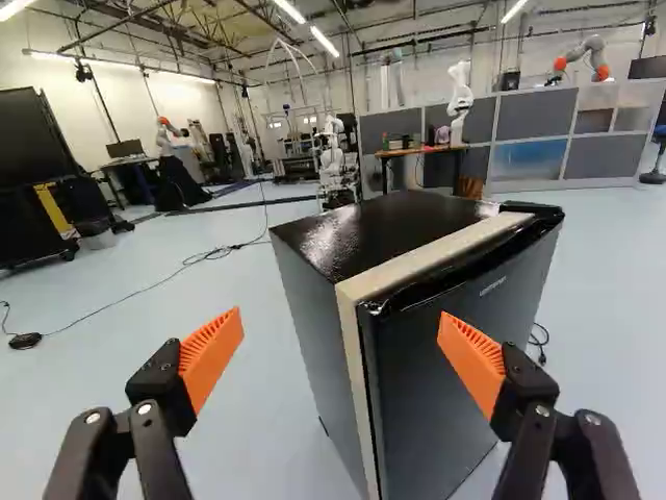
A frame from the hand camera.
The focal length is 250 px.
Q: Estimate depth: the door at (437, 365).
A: It's 402mm away.
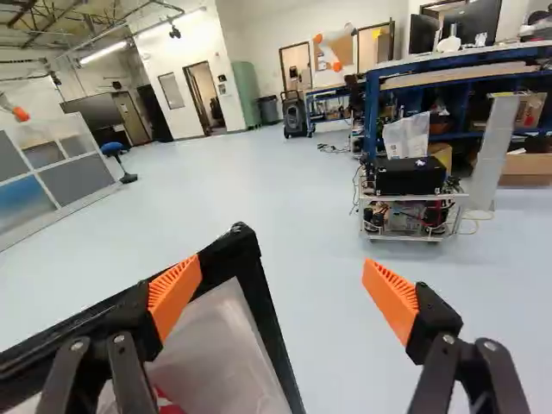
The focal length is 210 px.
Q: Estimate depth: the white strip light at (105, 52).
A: It's 6083mm away.
